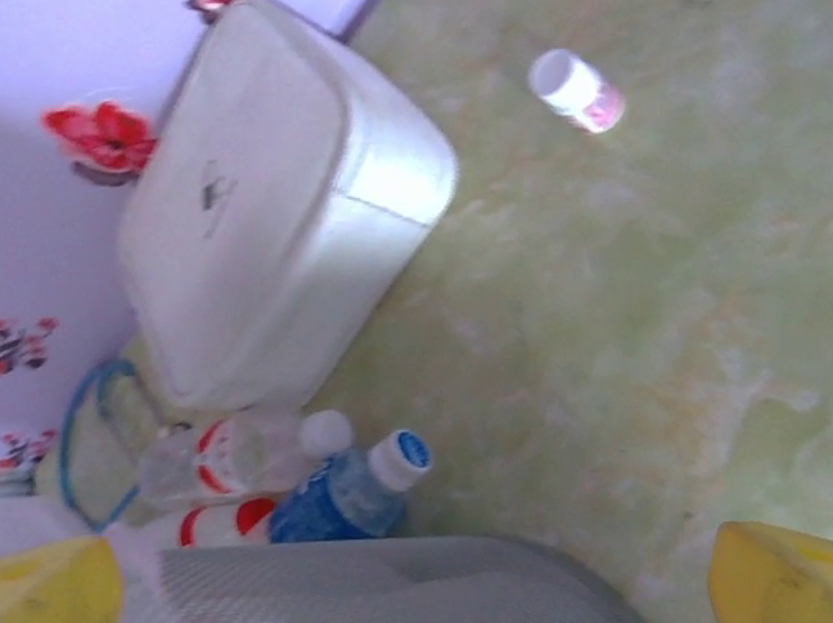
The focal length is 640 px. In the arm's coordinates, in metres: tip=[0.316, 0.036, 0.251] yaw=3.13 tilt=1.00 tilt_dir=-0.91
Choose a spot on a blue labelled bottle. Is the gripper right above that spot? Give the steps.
Blue labelled bottle: pixel (354, 499)
Spot straight below the gripper: (821, 508)
Gap right in the picture ≈ -0.220 m
Gap up in the picture ≈ 0.007 m
Picture right, in the arm's axes = (cos(yaw), sin(yaw)) = (cos(3.13), sin(3.13)) = (-1.000, 0.012)
Picture up, in the arm's axes = (-sin(yaw), cos(yaw)) = (-0.012, -1.000)
Move = gap right · picture right + gap up · picture up = -0.220 · (-1.000, 0.012) + 0.007 · (-0.012, -1.000) = (0.220, -0.010) m
Target = tip + move = (0.316, 0.036) + (0.220, -0.010) = (0.536, 0.026) m
Length of the move = √(0.220² + (-0.010)²) = 0.220 m
Lined up (within 0.02 m)? 0.220 ≥ 0.02, so no
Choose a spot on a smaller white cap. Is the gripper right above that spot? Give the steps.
Smaller white cap: pixel (324, 434)
Spot straight below the gripper: (821, 508)
Gap right in the picture ≈ -0.260 m
Gap up in the picture ≈ 0.048 m
Picture right, in the arm's axes = (cos(yaw), sin(yaw)) = (cos(3.13), sin(3.13)) = (-1.000, 0.012)
Picture up, in the arm's axes = (-sin(yaw), cos(yaw)) = (-0.012, -1.000)
Move = gap right · picture right + gap up · picture up = -0.260 · (-1.000, 0.012) + 0.048 · (-0.012, -1.000) = (0.259, -0.051) m
Target = tip + move = (0.316, 0.036) + (0.259, -0.051) = (0.575, -0.015) m
Length of the move = √(0.259² + (-0.051)²) = 0.264 m
Lined up (within 0.02 m)? 0.264 ≥ 0.02, so no
